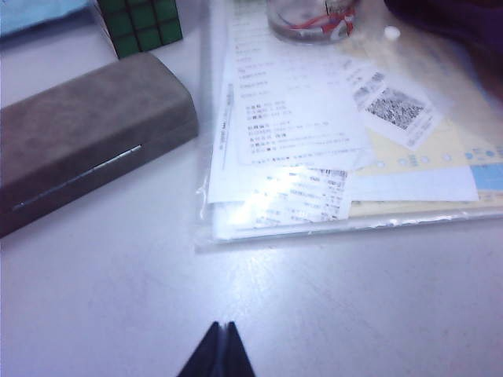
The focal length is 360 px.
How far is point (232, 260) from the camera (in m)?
0.19
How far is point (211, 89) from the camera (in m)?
0.26
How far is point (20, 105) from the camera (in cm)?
21.4
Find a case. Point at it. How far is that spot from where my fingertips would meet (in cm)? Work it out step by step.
Where the fingertips would meet: at (222, 326), depth ≈ 9.6 cm
Case: at (86, 134), depth ≈ 19.9 cm
Forward = object depth - fingertip depth = 19.9 - 9.6 = 10.3 cm
Right of the fingertips ≈ -8.5 cm
Down from the fingertips ≈ -6.6 cm
Distance = √(forward² + right² + down²) = √(10.3² + (-8.5)² + (-6.6)²) = 14.9 cm
